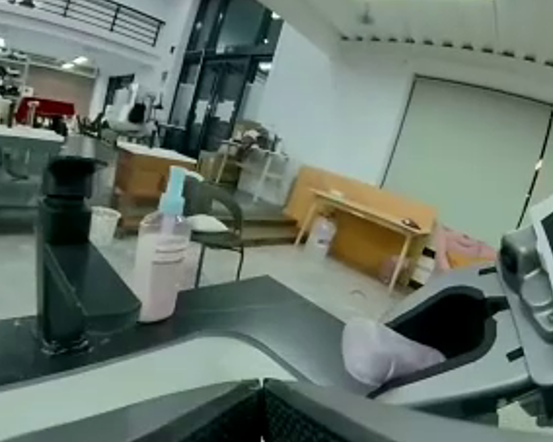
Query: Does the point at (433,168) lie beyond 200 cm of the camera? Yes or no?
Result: yes
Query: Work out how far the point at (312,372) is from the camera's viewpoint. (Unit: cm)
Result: 34.4 cm
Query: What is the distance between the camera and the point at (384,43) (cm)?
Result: 358.7 cm
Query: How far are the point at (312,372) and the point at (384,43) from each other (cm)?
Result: 439.4 cm
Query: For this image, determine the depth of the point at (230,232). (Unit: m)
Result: 2.027 m
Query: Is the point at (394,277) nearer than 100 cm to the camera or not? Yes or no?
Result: no
